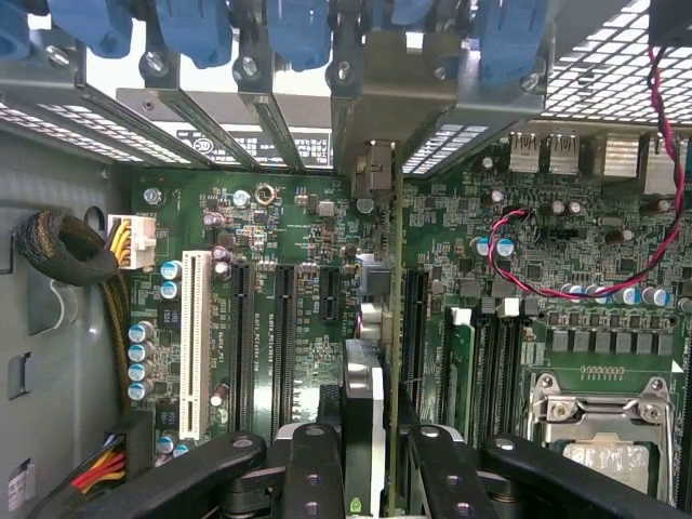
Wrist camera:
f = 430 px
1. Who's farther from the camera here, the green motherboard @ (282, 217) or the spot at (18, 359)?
the green motherboard @ (282, 217)
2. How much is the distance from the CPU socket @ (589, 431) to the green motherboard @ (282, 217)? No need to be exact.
18 cm
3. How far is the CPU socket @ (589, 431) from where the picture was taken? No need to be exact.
20 cm
